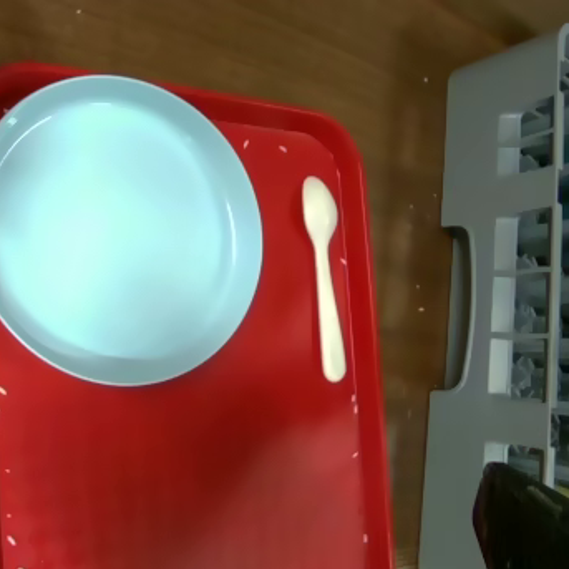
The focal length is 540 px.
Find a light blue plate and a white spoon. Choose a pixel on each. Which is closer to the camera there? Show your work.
Light blue plate: pixel (113, 224), depth: about 33.1 cm
White spoon: pixel (324, 299), depth: about 41.2 cm
Comparison: 33.1 < 41.2
Answer: light blue plate
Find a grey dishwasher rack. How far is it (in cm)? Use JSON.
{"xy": [465, 332], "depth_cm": 47.4}
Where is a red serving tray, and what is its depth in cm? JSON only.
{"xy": [186, 481], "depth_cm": 35.0}
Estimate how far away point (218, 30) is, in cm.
38.5
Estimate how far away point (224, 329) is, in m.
0.35
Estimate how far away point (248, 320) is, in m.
0.38
